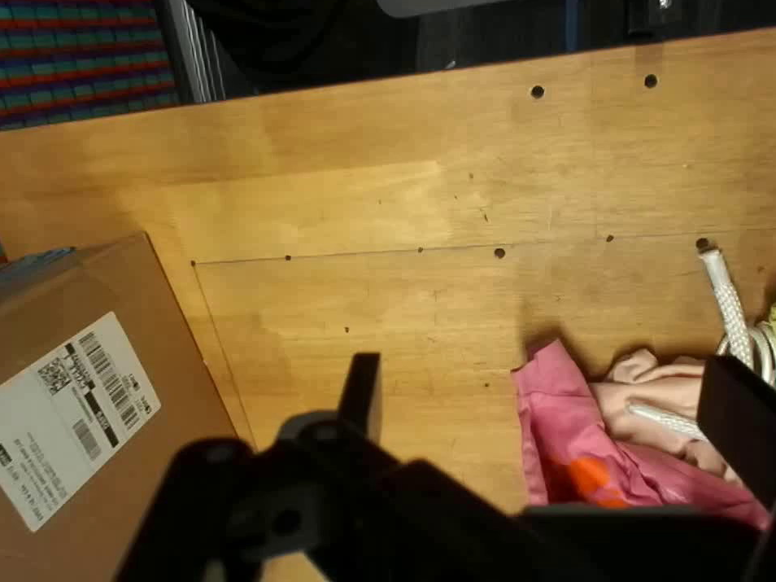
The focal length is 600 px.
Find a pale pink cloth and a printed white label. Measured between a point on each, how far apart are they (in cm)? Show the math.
Pale pink cloth: pixel (657, 385), depth: about 49.1 cm
Printed white label: pixel (54, 422), depth: about 44.6 cm
Difference across the image: about 46.8 cm
Depth difference = 49.1 - 44.6 = 4.5 cm
Total distance = sqrt(difference across the image^2 + depth difference^2) = sqrt(46.8^2 + 4.5^2) = 47.0 cm
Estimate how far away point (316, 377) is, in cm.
60.8
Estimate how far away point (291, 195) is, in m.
0.531
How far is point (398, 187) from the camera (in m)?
0.506
